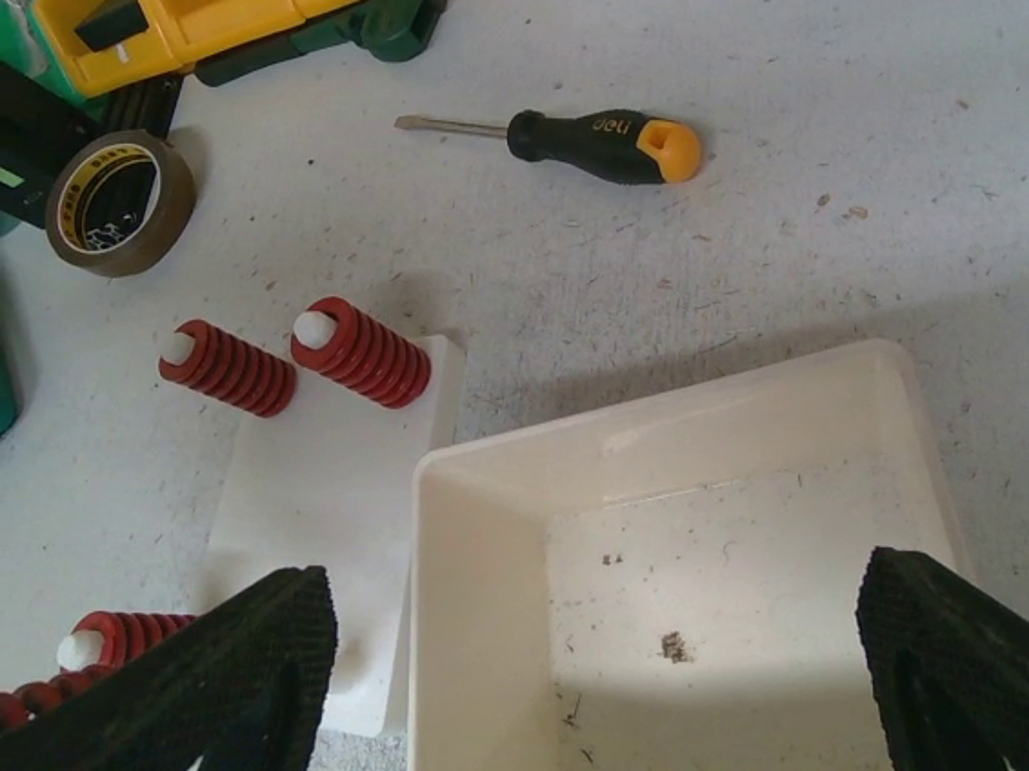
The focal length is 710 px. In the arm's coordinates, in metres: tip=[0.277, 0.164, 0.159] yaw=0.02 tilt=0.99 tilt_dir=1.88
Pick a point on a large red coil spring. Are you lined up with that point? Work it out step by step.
Large red coil spring: at (131, 633)
Where the gripper would land, going straight down: (782, 651)
Offset right in the picture ≈ -0.233 m
Offset up in the picture ≈ 0.008 m
Picture right, in the arm's axes = (cos(yaw), sin(yaw)) = (cos(0.02), sin(0.02)) = (1.000, 0.020)
Picture up, in the arm's axes = (-sin(yaw), cos(yaw)) = (-0.020, 1.000)
Move = offset right * picture right + offset up * picture up = -0.233 * (1.000, 0.020) + 0.008 * (-0.020, 1.000) = (-0.233, 0.003) m
Goal = tip + move = (0.277, 0.164) + (-0.233, 0.003) = (0.044, 0.167) m
Length of the move = sqrt((-0.233)^2 + 0.003^2) = 0.233 m
Lined up (within 0.02 m)? 0.233 >= 0.02, so no
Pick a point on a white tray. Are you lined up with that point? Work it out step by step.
White tray: at (717, 511)
Where the gripper would land, going straight down: (782, 651)
Offset right in the picture ≈ -0.017 m
Offset up in the picture ≈ 0.045 m
Picture right, in the arm's axes = (cos(yaw), sin(yaw)) = (cos(0.02), sin(0.02)) = (1.000, 0.020)
Picture up, in the arm's axes = (-sin(yaw), cos(yaw)) = (-0.020, 1.000)
Move = offset right * picture right + offset up * picture up = -0.017 * (1.000, 0.020) + 0.045 * (-0.020, 1.000) = (-0.018, 0.045) m
Goal = tip + move = (0.277, 0.164) + (-0.018, 0.045) = (0.259, 0.209) m
Length of the move = sqrt((-0.018)^2 + 0.045^2) = 0.048 m
Lined up (within 0.02 m)? 0.048 >= 0.02, so no
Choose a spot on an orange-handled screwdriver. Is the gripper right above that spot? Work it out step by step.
Orange-handled screwdriver: at (615, 144)
Where the gripper would land, going straight down: (782, 651)
Offset right in the picture ≈ -0.040 m
Offset up in the picture ≈ 0.193 m
Picture right, in the arm's axes = (cos(yaw), sin(yaw)) = (cos(0.02), sin(0.02)) = (1.000, 0.020)
Picture up, in the arm's axes = (-sin(yaw), cos(yaw)) = (-0.020, 1.000)
Move = offset right * picture right + offset up * picture up = -0.040 * (1.000, 0.020) + 0.193 * (-0.020, 1.000) = (-0.044, 0.192) m
Goal = tip + move = (0.277, 0.164) + (-0.044, 0.192) = (0.233, 0.356) m
Length of the move = sqrt((-0.044)^2 + 0.192^2) = 0.197 m
Lined up (within 0.02 m)? 0.197 >= 0.02, so no
